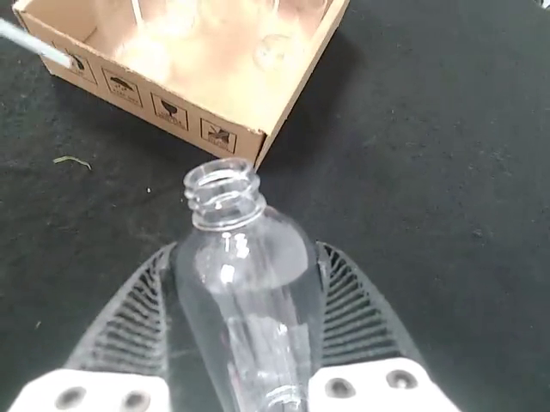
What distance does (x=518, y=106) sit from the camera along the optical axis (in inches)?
11.74

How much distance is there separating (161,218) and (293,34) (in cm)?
16.6

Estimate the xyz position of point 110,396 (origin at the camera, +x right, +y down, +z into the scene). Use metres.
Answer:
(-0.031, 0.037, 0.075)

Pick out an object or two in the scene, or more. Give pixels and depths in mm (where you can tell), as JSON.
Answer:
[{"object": "bottle", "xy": [244, 284]}, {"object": "box", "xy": [173, 112], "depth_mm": 223}]

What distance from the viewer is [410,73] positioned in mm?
296

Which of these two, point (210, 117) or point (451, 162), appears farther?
point (451, 162)

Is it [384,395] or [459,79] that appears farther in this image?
[459,79]

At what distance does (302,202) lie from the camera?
0.247 metres

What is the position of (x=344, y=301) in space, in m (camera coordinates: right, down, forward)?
(0.020, 0.027, 0.104)

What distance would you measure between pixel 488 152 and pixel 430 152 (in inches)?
1.75

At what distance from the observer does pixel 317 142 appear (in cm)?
26.4

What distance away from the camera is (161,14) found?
11.09 inches

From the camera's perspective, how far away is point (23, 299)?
0.208m

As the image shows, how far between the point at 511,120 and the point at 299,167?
0.556ft

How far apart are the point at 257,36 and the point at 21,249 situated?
0.207 meters

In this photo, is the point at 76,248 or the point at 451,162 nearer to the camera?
the point at 76,248

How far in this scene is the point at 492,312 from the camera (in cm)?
23.8

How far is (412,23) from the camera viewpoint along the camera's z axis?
315 mm
